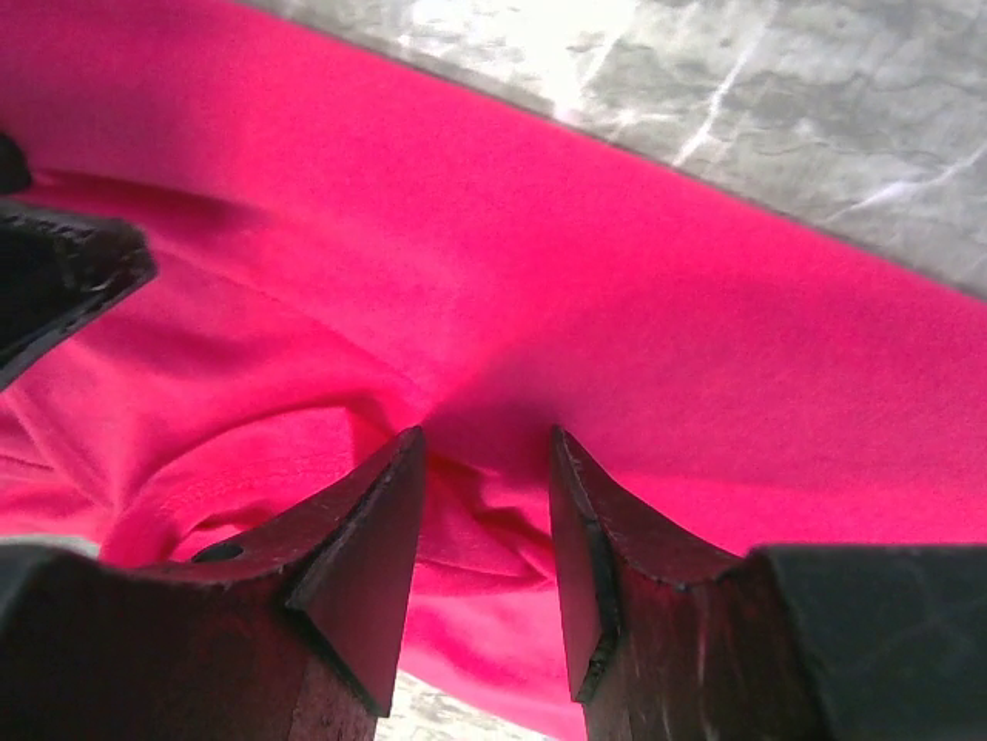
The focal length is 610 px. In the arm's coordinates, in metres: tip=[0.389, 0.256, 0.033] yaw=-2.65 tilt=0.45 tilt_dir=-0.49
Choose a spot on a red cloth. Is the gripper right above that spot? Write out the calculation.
Red cloth: pixel (392, 250)
Going straight down, the gripper lands at: (490, 431)
Error right in the image ~ -0.021 m
Error up in the image ~ 0.045 m
Image right, in the arm's axes = (cos(yaw), sin(yaw)) = (cos(-2.65), sin(-2.65)) = (-0.882, -0.472)
Image up, in the arm's axes = (-sin(yaw), cos(yaw)) = (0.472, -0.882)
Move = error right * image right + error up * image up = -0.021 * (-0.882, -0.472) + 0.045 * (0.472, -0.882) = (0.040, -0.030) m
Target = tip + move = (0.389, 0.256) + (0.040, -0.030) = (0.429, 0.226) m
Length of the move = sqrt(0.040**2 + (-0.030)**2) = 0.050 m
Lined up (within 0.02 m)? 0.050 >= 0.02, so no
